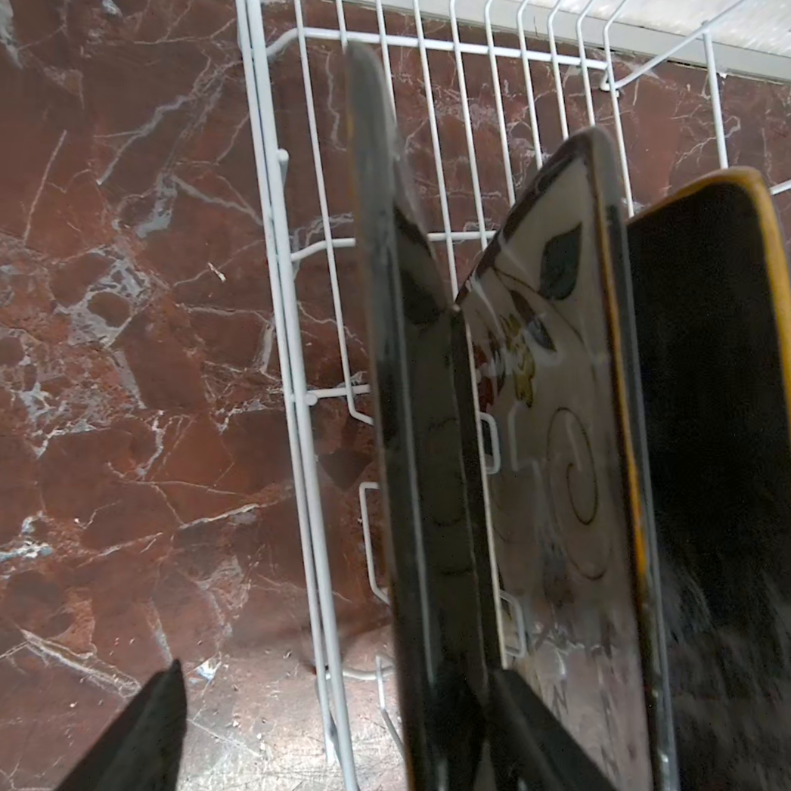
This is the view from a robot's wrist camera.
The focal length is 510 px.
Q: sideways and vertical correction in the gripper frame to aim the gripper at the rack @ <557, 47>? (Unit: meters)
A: Right: 0.170 m, then up: 0.143 m.
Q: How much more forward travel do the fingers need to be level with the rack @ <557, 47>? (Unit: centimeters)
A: Roughly 38.7 cm.
